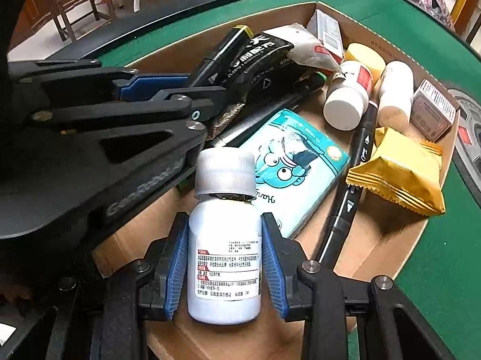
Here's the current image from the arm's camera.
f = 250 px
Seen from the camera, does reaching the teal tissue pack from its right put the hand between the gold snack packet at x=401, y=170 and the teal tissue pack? yes
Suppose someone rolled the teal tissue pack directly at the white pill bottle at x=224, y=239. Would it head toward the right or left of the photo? left
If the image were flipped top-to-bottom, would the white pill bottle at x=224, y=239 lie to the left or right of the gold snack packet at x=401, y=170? left
